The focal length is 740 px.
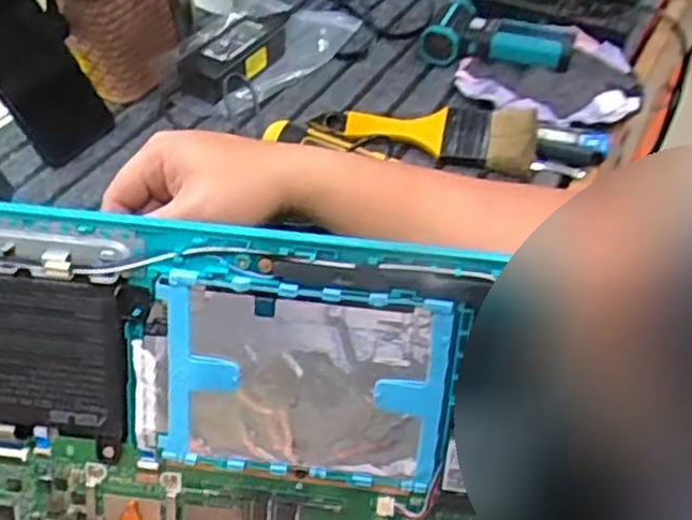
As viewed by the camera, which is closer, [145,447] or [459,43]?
[145,447]

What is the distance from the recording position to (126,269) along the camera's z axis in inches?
10.00

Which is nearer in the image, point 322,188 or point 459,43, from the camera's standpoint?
point 322,188

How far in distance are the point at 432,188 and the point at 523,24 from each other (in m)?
0.317

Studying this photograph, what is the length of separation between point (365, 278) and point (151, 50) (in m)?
0.488

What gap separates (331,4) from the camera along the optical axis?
2.572 ft

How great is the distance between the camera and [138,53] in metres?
0.648

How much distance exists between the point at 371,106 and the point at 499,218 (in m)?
0.248

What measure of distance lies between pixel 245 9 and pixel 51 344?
1.889 ft

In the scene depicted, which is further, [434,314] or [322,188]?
[322,188]

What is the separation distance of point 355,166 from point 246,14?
1.122 feet

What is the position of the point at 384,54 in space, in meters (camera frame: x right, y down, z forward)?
(0.038, -0.208, 0.741)

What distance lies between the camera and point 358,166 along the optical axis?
0.479 meters

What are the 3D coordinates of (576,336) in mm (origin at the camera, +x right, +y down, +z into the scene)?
(167, 55, 532)

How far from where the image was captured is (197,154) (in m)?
0.467

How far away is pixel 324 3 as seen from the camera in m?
0.789

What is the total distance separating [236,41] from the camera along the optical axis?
688 millimetres

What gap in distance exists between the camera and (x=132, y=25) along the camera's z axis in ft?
2.059

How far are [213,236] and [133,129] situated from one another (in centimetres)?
42.5

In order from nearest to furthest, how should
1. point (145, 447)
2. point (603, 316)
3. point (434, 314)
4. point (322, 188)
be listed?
1. point (434, 314)
2. point (145, 447)
3. point (322, 188)
4. point (603, 316)

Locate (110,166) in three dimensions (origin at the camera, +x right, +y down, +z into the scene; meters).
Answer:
(-0.192, -0.076, 0.600)

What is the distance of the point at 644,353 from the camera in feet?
1.757

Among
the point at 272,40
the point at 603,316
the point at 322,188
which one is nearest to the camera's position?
the point at 322,188
